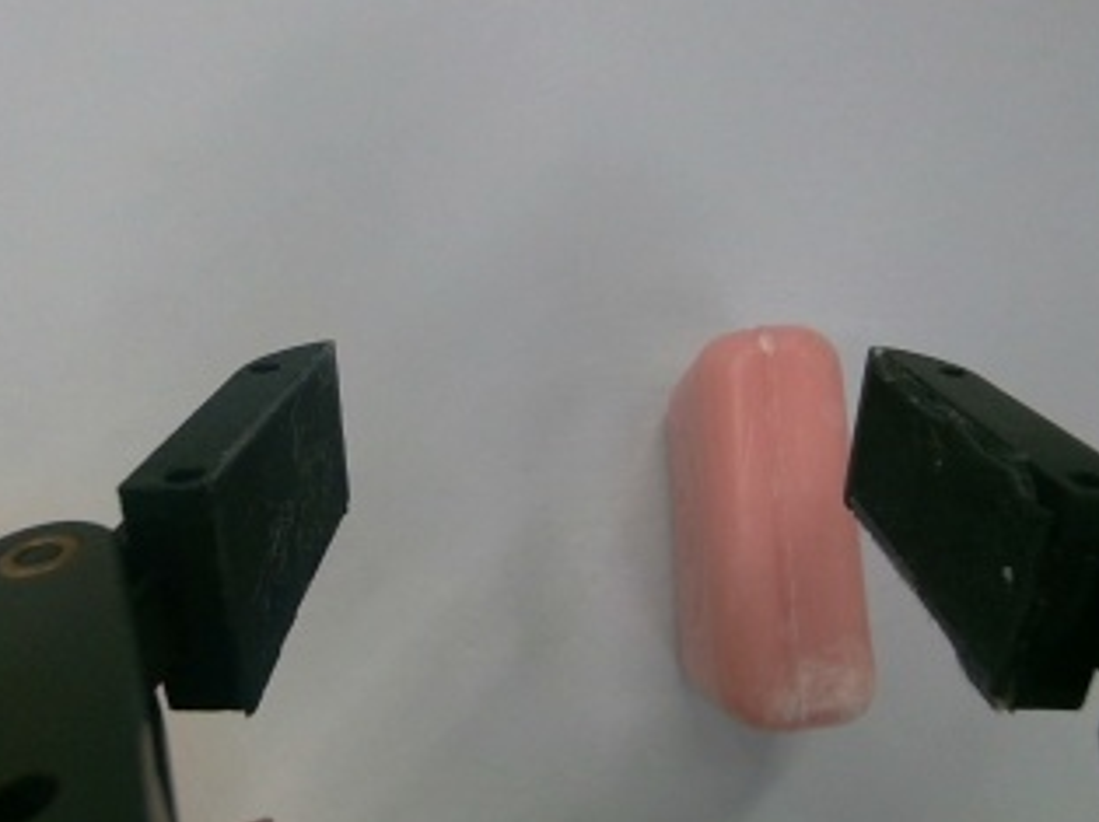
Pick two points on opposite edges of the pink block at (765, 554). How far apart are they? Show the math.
True size ≈ 7.6 cm
Opposite edges: (743, 328), (783, 729)
Apparent size = √((783 - 743)² + (729 - 328)²) = 403 px
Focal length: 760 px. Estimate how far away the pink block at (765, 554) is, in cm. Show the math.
Distance = focal length × true size / apparent size = 760 × 7.6 / 403 = 14.3 cm
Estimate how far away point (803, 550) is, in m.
0.142
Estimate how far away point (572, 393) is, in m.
0.206
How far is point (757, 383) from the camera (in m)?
0.150
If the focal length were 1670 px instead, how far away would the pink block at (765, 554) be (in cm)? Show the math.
Distance = focal length × true size / apparent size = 1670 × 7.6 / 403 = 31.5 cm
